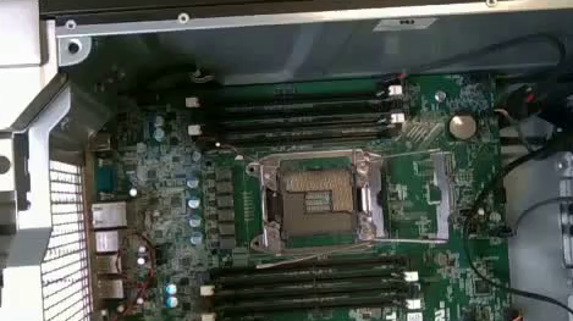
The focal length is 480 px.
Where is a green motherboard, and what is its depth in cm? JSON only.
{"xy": [243, 205], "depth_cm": 36.1}
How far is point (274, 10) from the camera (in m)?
0.212
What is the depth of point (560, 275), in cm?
36.2
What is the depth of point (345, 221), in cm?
35.9
